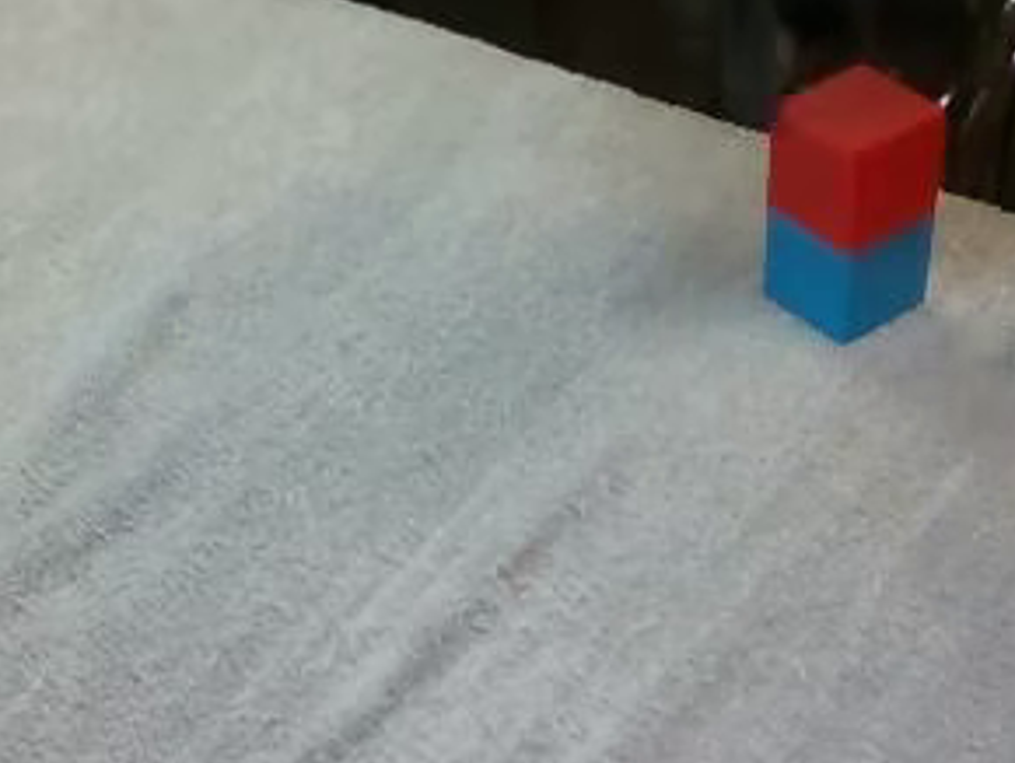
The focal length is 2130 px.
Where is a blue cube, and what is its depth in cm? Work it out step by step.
Position in the image: (848, 295)
Opposite edges: (763, 274), (924, 281)
Span in pixels = √((924 - 763)² + (281 - 274)²) = 161 px
Real span ≈ 5.4 cm
Depth = focal length · real span / span in pixels = 2130 · 5.4 / 161 = 71.4 cm
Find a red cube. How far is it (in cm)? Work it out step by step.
Position in the image: (855, 173)
Opposite edges: (833, 248), (878, 71)
Span in pixels = √((878 - 833)² + (248 - 71)²) = 183 px
Real span ≈ 5.7 cm
Depth = focal length · real span / span in pixels = 2130 · 5.7 / 183 = 66.3 cm
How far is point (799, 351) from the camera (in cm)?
72.8
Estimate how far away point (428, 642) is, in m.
0.63
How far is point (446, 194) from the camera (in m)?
0.81
